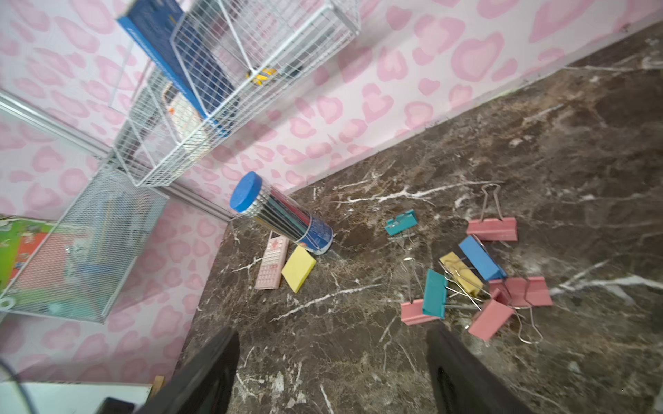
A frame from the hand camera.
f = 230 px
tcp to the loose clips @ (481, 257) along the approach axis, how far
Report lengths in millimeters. 163 millimeters
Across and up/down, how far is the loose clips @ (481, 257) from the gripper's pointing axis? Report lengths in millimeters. 181 millimeters to the right; 87 millimeters down
